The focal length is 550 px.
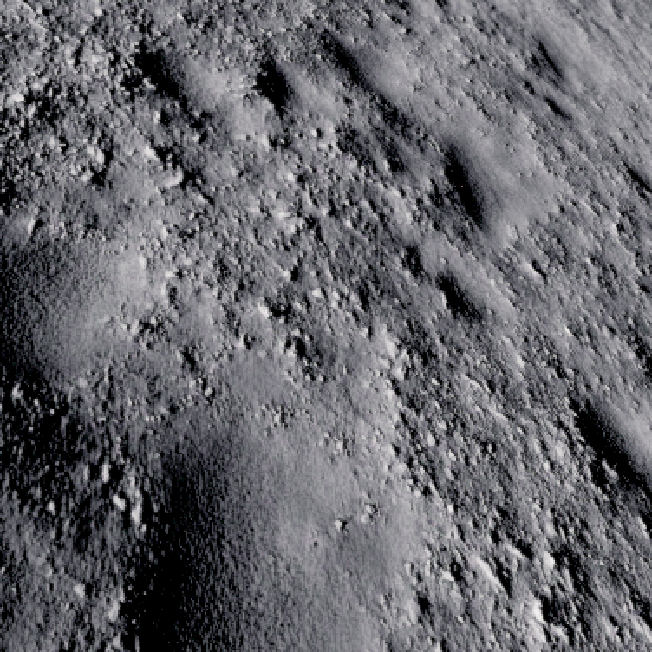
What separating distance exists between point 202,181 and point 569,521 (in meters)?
3.04

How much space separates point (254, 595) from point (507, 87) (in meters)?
6.19

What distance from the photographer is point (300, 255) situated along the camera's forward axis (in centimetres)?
364

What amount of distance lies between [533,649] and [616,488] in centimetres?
133

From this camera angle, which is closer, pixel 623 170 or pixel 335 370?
pixel 335 370

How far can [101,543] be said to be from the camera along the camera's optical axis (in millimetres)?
2297

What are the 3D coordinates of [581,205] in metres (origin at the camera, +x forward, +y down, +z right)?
(5.85, -1.27, 2.59)

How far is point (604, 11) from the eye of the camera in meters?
10.2

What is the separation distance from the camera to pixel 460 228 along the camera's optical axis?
4665 mm

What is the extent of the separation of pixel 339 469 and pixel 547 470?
1474 mm

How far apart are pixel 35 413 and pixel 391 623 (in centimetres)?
185

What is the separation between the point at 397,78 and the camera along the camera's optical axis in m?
5.51

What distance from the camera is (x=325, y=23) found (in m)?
5.43

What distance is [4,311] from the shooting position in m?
2.52

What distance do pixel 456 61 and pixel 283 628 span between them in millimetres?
6037

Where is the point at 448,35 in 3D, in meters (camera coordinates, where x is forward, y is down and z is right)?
(6.60, -3.62, 1.51)

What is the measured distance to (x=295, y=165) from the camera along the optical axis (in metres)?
4.07

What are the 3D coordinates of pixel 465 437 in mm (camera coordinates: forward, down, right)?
(3560, 634, 810)

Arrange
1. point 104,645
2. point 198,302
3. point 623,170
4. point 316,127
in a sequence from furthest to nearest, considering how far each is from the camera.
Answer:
point 623,170, point 316,127, point 198,302, point 104,645

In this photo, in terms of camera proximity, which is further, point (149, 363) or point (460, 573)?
point (460, 573)

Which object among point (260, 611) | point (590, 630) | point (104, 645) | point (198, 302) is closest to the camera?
point (104, 645)

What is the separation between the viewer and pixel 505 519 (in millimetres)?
3407

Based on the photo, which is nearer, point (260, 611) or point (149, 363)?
point (260, 611)
